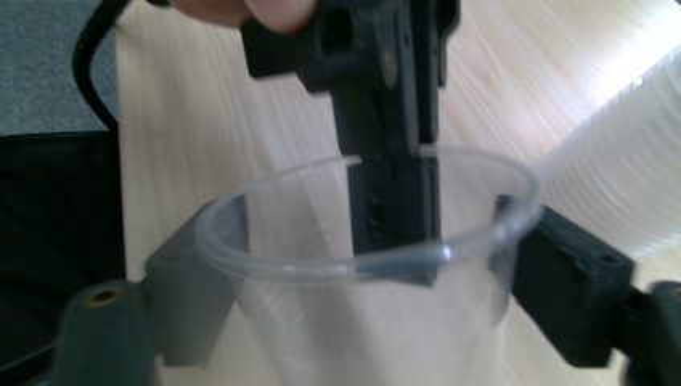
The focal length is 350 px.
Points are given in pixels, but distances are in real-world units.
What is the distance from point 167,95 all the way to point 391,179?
0.551 ft

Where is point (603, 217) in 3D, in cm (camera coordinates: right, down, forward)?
(12.1, 1.2, 15.9)

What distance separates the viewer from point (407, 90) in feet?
0.29

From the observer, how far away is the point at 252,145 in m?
0.19

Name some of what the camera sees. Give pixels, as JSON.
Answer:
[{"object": "clear plastic cup", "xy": [365, 266]}]

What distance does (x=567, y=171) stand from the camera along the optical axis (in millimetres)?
175

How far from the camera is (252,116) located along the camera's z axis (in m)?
0.20

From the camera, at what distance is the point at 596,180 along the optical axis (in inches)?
6.25

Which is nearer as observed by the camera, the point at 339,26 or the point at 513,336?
the point at 339,26

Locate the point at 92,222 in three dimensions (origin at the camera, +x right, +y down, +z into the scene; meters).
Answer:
(-0.209, 0.025, 0.293)

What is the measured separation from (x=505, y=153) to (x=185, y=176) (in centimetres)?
19.1

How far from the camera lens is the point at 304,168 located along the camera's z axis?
0.600ft

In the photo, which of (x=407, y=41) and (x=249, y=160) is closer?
(x=407, y=41)

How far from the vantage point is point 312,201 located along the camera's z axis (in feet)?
0.57

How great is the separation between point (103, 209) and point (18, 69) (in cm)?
110.5

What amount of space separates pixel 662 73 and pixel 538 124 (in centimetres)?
10.9

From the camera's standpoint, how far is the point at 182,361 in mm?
70

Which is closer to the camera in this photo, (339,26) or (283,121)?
(339,26)
